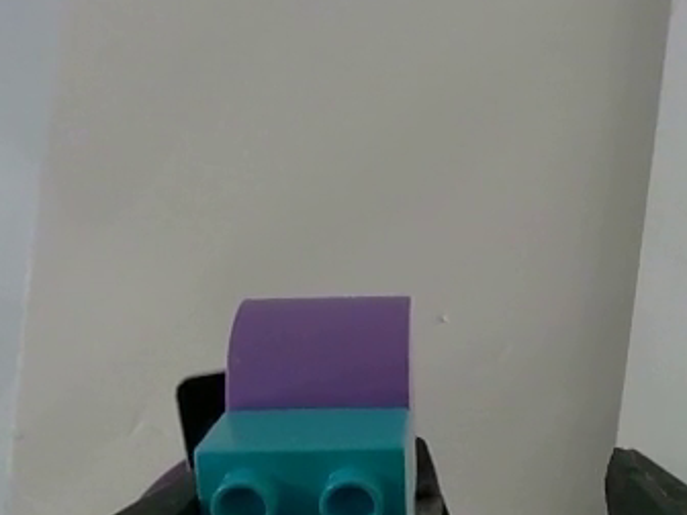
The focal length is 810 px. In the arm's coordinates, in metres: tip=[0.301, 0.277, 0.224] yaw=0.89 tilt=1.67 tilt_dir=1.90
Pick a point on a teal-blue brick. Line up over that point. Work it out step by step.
Teal-blue brick: at (307, 489)
Going straight down, the gripper lands: right of the image
Offset right in the image ≈ 0.006 m (as if seen from straight overhead; perspective puts the point's pixel left of the landing spot)
Offset up in the image ≈ -0.028 m
Image right, in the arm's axes = (cos(yaw), sin(yaw)) = (cos(0.89), sin(0.89)) = (0.629, 0.777)
Image up, in the arm's axes = (-sin(yaw), cos(yaw)) = (-0.777, 0.629)
Move = offset right × image right + offset up × image up = 0.006 × (0.629, 0.777) + (-0.028) × (-0.777, 0.629) = (0.026, -0.013) m
Goal = tip + move = (0.301, 0.277) + (0.026, -0.013) = (0.327, 0.264) m
Distance to move = √(0.026² + (-0.013)²) = 0.029 m
Lined up before the move (within 0.02 m)? 0.029 ≥ 0.02, so no
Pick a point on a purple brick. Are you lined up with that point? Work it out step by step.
Purple brick: at (330, 352)
Going straight down, the gripper lands: right of the image
Offset right in the image ≈ 0.020 m (as if seen from straight overhead; perspective puts the point's pixel left of the landing spot)
Offset up in the image ≈ -0.002 m
Image right, in the arm's axes = (cos(yaw), sin(yaw)) = (cos(0.89), sin(0.89)) = (0.629, 0.777)
Image up, in the arm's axes = (-sin(yaw), cos(yaw)) = (-0.777, 0.629)
Move = offset right × image right + offset up × image up = 0.020 × (0.629, 0.777) + (-0.002) × (-0.777, 0.629) = (0.014, 0.014) m
Goal = tip + move = (0.301, 0.277) + (0.014, 0.014) = (0.315, 0.291) m
Distance to move = √(0.014² + 0.014²) = 0.01980 m
Lined up (within 0.02 m)? 0.01980 < 0.02, so yes
